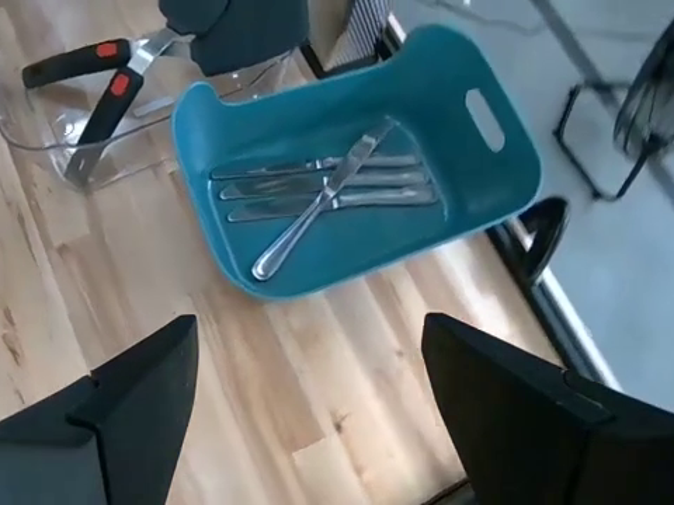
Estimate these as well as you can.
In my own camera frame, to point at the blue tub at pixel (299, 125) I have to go up.
